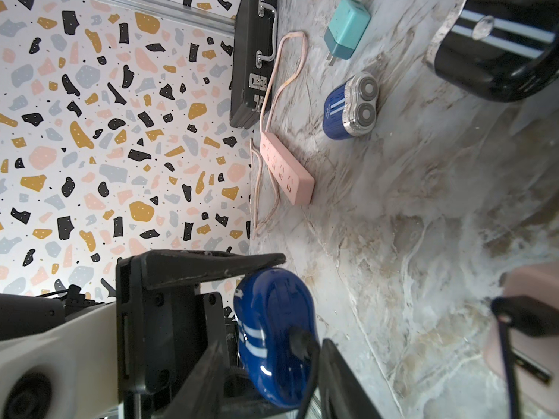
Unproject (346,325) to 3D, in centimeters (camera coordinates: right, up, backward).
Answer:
(7.7, -12.4, -29.1)

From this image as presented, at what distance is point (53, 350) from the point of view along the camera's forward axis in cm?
9.2

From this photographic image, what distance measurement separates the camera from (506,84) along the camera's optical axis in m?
0.14

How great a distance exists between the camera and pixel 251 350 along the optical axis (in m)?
0.10

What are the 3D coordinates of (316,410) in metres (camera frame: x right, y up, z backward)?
(0.050, -0.254, -0.341)

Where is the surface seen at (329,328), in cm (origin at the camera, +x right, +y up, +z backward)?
(6.4, -14.3, -32.5)

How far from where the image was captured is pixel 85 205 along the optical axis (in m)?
0.65

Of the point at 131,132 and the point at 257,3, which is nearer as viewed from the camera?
the point at 257,3

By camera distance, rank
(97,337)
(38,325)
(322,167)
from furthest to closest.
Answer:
(322,167) → (38,325) → (97,337)

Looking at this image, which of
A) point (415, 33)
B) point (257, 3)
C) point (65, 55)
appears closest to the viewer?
point (415, 33)

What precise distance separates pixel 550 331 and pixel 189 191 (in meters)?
0.76

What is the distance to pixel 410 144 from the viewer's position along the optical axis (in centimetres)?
22.1

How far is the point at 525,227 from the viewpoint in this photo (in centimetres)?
14.6

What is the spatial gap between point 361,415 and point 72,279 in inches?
32.25

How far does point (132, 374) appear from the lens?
0.13 meters

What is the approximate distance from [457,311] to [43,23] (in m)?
0.98

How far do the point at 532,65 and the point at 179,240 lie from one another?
2.484ft

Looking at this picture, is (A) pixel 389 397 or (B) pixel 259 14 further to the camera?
(B) pixel 259 14

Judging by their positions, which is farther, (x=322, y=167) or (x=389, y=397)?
(x=322, y=167)

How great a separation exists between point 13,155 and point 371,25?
32.67 inches

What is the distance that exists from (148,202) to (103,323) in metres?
0.64

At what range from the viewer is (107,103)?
667 mm

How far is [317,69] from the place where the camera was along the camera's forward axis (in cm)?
37.8
